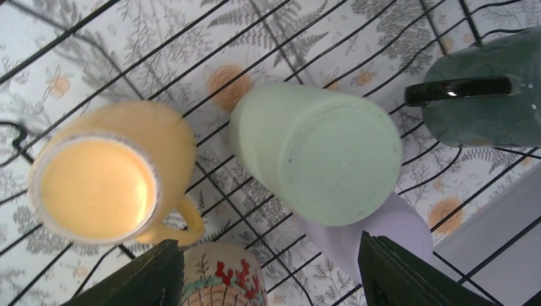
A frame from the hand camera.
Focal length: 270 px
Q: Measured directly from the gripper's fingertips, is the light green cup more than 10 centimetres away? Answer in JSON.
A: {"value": false}
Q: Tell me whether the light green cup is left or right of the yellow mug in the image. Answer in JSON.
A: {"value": "right"}
